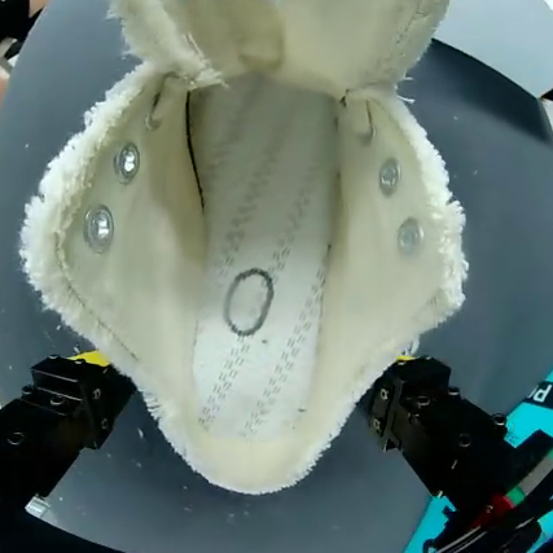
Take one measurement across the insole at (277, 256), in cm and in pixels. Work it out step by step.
True size: about 6.0 cm
Endpoints: (207, 257), (326, 256)
Apparent size = sqrt((326 - 207)^2 + (257 - 256)^2) = 119 px
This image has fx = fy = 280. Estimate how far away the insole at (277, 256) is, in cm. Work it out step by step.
Depth = focal length * true size / apparent size = 280 * 6.0 / 119 = 14.1 cm
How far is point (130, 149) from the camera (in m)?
0.06
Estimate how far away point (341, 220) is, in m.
0.14
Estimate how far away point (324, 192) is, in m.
0.14
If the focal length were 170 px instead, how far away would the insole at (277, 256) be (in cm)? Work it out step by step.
Depth = focal length * true size / apparent size = 170 * 6.0 / 119 = 8.6 cm
